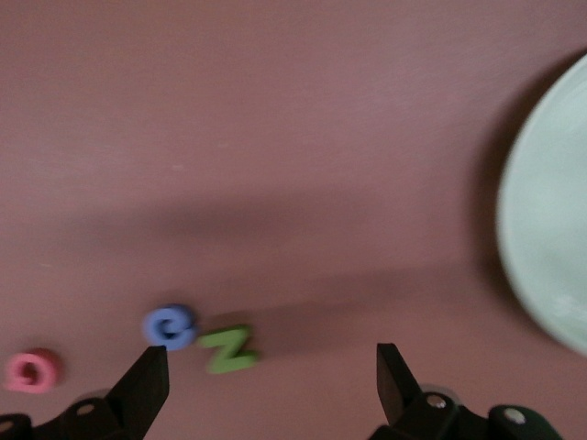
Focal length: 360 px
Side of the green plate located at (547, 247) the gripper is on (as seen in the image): left
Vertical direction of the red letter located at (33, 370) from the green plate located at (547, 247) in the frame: down
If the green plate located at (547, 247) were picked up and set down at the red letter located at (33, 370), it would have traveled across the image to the left.
